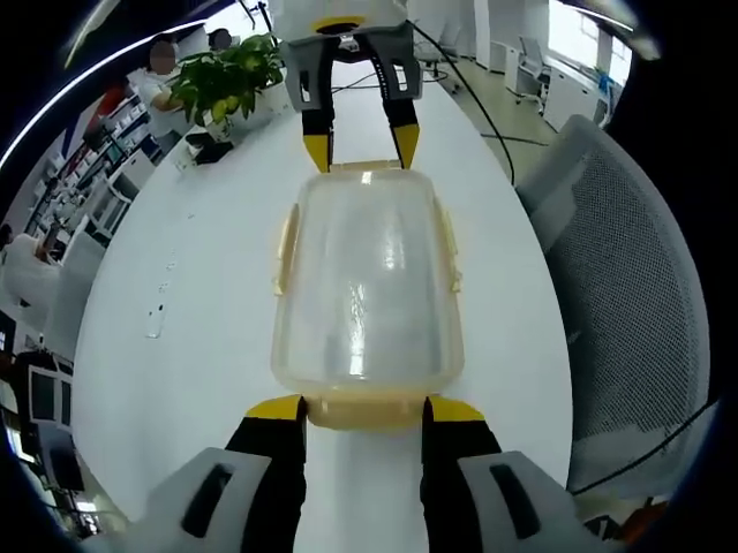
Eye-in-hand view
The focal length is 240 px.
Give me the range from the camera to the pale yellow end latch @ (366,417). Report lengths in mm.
107 mm
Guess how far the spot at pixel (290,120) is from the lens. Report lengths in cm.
53 cm
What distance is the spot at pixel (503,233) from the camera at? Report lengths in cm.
27 cm
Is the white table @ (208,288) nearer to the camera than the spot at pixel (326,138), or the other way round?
the spot at pixel (326,138)
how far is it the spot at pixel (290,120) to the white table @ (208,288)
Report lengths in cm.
51 cm
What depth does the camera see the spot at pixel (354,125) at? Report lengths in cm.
45 cm
